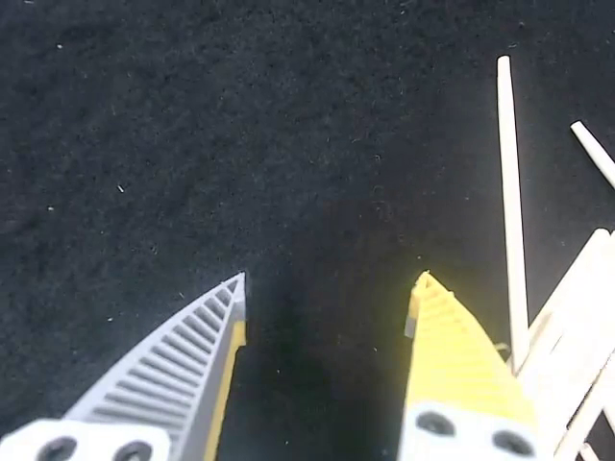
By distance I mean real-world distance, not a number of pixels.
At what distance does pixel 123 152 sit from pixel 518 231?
0.496 feet

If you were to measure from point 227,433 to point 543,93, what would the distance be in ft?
0.605

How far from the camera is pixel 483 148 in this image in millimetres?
177

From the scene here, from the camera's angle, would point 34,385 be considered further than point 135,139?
No

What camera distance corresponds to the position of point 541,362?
0.161 metres

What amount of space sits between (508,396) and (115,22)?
16.8 cm

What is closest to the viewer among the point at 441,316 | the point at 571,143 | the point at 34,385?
the point at 441,316

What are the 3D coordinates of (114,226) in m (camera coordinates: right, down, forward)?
(-0.060, 0.001, 0.146)

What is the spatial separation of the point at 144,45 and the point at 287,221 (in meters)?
0.083

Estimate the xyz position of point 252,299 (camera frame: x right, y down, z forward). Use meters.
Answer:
(-0.015, 0.026, 0.149)

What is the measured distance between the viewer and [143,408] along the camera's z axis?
8.0cm

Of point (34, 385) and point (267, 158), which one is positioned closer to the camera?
point (34, 385)

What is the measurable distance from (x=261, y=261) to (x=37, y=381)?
3.04 inches

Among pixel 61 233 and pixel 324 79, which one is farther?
pixel 324 79

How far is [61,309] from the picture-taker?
0.452 ft

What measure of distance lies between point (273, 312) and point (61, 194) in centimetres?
8.0

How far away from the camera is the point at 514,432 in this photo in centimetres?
7.4

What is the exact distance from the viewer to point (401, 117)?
0.173 metres

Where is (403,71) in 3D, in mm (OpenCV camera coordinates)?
(43, -62, 177)

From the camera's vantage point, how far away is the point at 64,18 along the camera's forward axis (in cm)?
15.7

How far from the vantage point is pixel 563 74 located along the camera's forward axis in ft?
0.633

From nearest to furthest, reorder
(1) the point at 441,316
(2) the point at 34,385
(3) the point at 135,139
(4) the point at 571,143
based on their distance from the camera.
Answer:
1. (1) the point at 441,316
2. (2) the point at 34,385
3. (3) the point at 135,139
4. (4) the point at 571,143

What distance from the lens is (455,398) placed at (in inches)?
3.31
